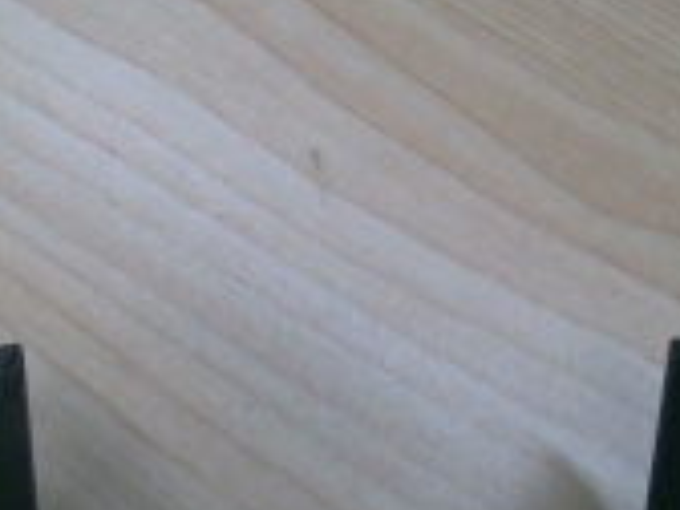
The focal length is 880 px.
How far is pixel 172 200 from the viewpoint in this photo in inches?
4.93

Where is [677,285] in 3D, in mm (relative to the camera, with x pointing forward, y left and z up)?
(130, -48, -5)

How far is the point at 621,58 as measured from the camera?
15.0cm

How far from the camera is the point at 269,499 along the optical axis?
106mm

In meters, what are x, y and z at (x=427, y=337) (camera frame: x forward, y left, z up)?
(0.120, -0.011, -0.011)

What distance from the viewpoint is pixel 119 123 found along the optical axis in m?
0.131

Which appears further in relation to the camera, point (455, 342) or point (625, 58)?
point (625, 58)

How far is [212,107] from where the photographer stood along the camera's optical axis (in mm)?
134

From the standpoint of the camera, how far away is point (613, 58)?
0.150 metres

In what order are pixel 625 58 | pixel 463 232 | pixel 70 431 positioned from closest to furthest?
pixel 70 431, pixel 463 232, pixel 625 58

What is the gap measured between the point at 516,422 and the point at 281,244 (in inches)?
1.57

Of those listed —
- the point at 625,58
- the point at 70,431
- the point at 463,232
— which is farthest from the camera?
the point at 625,58

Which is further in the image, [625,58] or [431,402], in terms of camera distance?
[625,58]

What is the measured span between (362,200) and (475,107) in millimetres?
26

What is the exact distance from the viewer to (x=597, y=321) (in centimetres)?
12.5

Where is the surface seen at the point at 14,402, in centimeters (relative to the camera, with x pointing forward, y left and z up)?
(8.1, 3.1, -1.4)

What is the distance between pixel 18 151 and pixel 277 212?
0.039m

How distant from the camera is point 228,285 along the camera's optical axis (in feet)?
0.392

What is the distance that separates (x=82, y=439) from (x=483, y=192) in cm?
6.7

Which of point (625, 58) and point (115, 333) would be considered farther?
point (625, 58)

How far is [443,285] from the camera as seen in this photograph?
12.4 centimetres

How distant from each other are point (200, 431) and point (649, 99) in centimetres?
8.9

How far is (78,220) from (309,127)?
0.037 meters
